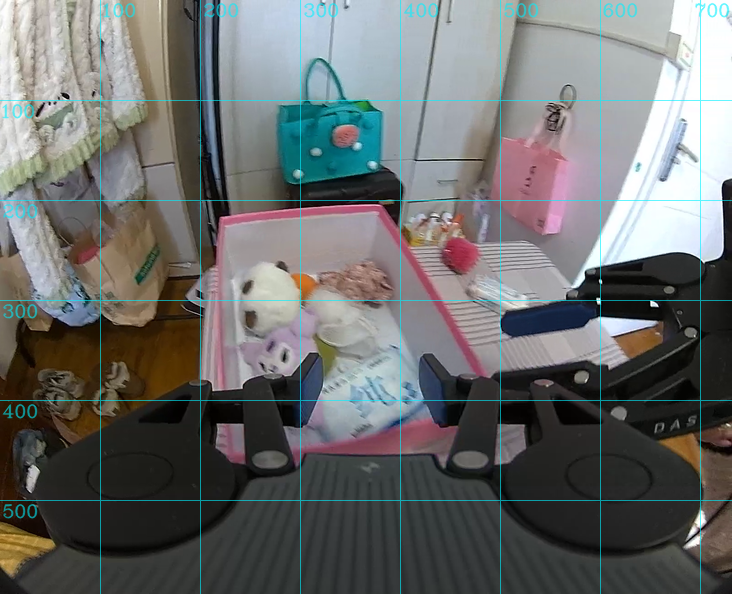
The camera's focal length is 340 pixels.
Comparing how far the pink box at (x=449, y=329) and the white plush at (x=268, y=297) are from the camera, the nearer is the pink box.
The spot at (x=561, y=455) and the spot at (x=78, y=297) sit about 125.8 cm from each other.
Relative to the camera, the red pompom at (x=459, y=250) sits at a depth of 51.9 cm.
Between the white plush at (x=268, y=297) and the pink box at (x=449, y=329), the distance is 18.8 cm.
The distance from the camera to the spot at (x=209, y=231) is 136.5 cm.
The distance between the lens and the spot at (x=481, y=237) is 137.7 cm.
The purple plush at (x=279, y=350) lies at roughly 30.7 cm from the camera.
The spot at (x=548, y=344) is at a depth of 43.2 cm.
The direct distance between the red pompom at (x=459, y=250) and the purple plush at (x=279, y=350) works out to 32.8 cm.
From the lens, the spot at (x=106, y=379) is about 87.6 cm away.
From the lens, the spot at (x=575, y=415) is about 7.8 cm away.
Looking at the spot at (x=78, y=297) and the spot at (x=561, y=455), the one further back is the spot at (x=78, y=297).
